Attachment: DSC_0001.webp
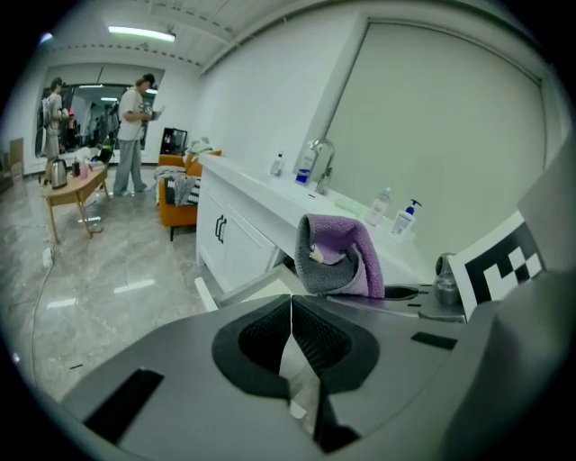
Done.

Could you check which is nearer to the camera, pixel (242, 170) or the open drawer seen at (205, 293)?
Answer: Of the open drawer seen at (205, 293) and pixel (242, 170), the one nearer the lens is the open drawer seen at (205, 293).
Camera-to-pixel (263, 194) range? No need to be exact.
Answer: The distance between the lens and pixel (263, 194) is 31 cm.
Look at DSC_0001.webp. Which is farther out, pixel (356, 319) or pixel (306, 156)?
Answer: Between pixel (356, 319) and pixel (306, 156), the object deeper in the scene is pixel (306, 156).
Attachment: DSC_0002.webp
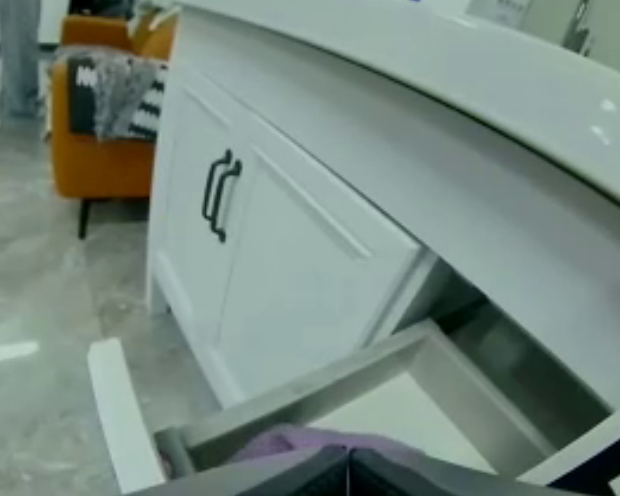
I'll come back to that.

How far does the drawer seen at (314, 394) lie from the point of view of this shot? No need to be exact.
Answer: The drawer seen at (314, 394) appears at a camera distance of 22 cm.
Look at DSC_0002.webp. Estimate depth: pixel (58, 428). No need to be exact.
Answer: The camera depth at pixel (58, 428) is 59 cm.
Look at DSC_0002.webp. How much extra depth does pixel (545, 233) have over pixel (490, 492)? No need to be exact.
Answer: Along the optical axis, pixel (545, 233) lies beyond pixel (490, 492) by 11 cm.
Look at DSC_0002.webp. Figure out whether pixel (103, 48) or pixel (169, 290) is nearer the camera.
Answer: Of pixel (103, 48) and pixel (169, 290), the one nearer the lens is pixel (169, 290).
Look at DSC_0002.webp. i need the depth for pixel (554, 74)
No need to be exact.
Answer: As far as I can tell, pixel (554, 74) is 13 cm from the camera.
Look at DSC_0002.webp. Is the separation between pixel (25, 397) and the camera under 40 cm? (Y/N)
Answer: N
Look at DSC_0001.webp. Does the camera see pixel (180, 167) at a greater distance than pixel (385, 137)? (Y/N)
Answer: Y
